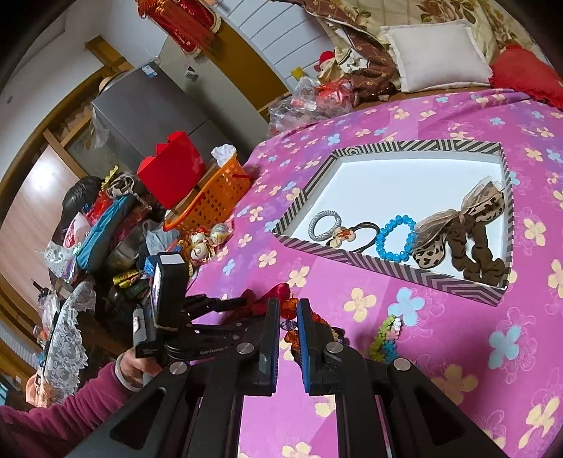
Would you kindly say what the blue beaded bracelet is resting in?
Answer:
In the white box with striped edges
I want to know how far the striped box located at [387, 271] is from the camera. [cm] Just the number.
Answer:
21.1
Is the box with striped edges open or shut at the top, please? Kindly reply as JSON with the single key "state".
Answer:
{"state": "open"}
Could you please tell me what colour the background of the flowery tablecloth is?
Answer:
The tablecloth's background is purple.
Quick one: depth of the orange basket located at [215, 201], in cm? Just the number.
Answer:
60.7
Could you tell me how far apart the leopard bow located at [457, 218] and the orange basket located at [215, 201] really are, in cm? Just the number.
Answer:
59.2
